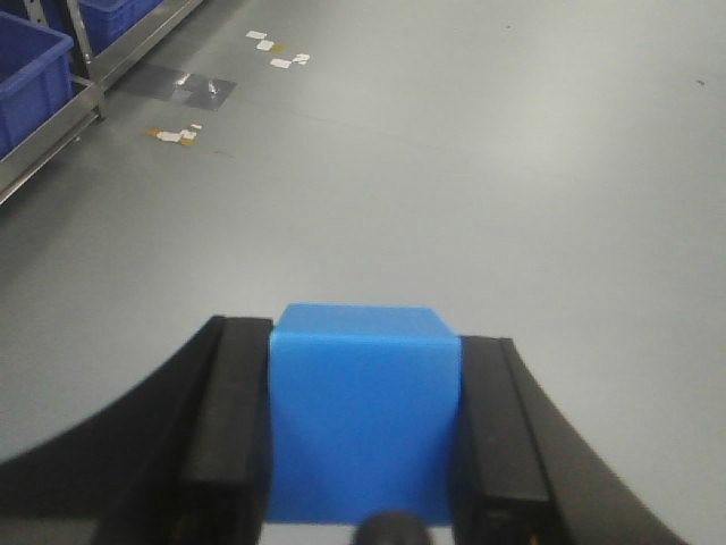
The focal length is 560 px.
Prompt: Where in the image do you see a blue block, and how far from the camera (in metres)? If something is missing from the image, reply "missing".
Response: (363, 421), 0.11 meters

